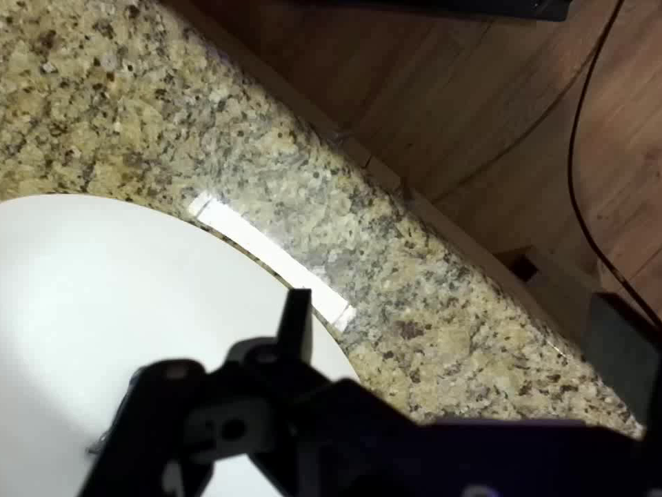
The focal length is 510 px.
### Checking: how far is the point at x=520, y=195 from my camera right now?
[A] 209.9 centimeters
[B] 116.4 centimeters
[B]

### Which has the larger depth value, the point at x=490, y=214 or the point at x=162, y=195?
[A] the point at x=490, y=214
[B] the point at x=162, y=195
[A]

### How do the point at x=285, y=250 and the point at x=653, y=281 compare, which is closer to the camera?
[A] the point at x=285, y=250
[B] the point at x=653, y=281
[A]

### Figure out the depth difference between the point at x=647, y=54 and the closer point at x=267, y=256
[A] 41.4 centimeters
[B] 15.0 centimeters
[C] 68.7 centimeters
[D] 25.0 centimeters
[C]

